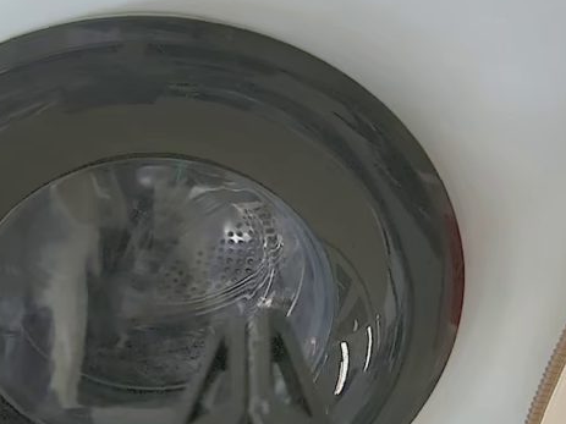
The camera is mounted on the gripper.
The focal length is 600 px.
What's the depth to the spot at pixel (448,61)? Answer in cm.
44.4
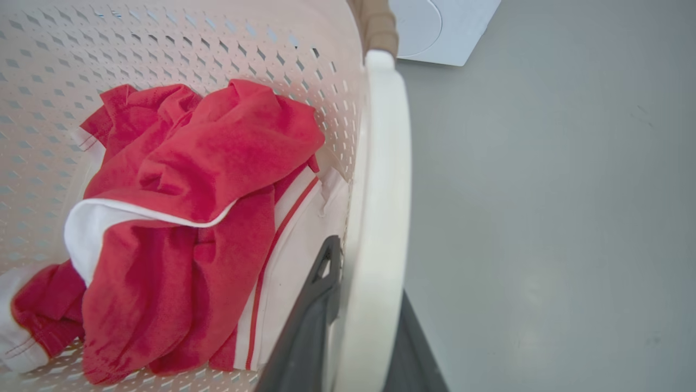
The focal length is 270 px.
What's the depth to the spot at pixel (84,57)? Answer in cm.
18.8
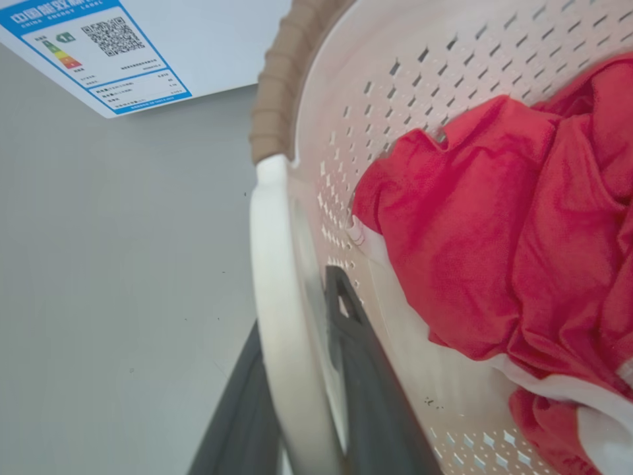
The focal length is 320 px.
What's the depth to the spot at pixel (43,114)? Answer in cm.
35.6
